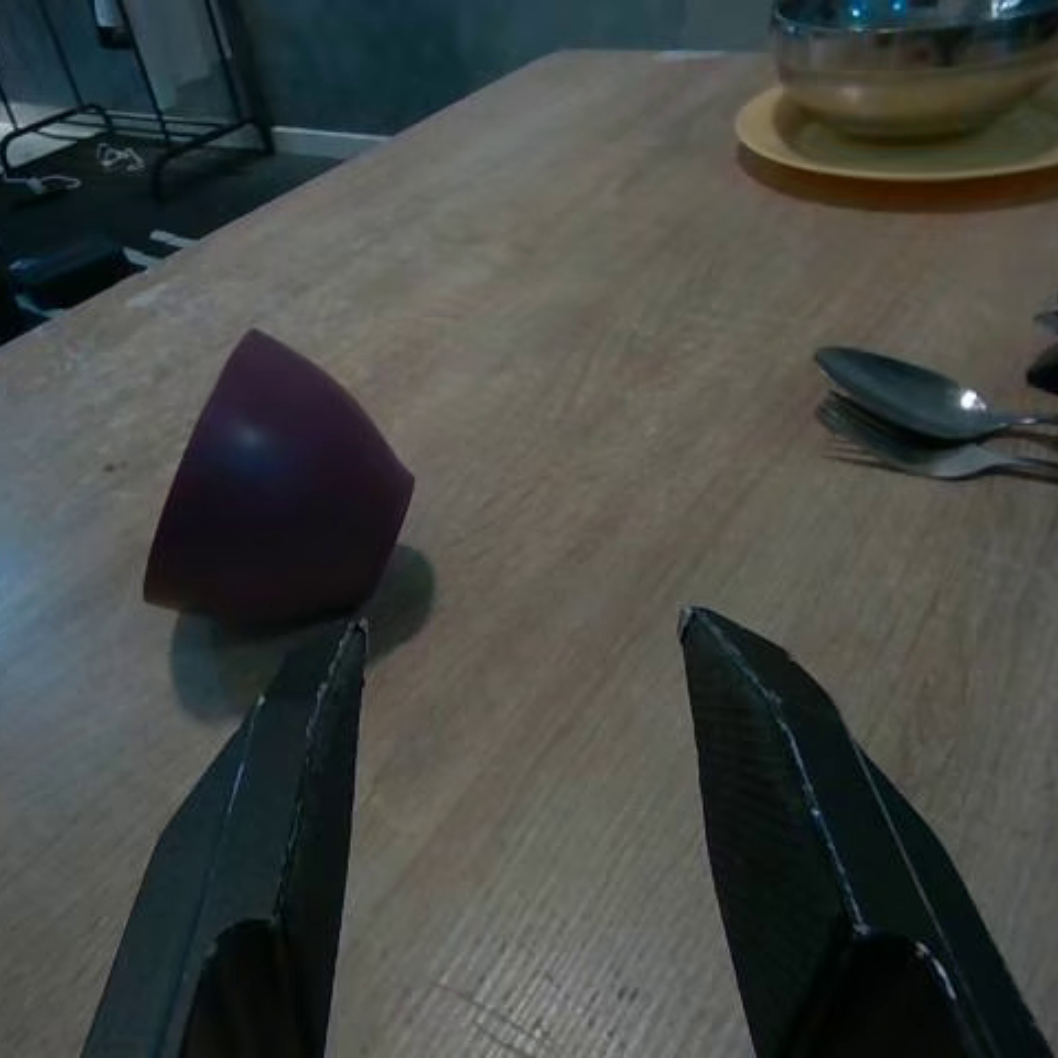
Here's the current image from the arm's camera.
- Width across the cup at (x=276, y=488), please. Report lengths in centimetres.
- 6.2cm
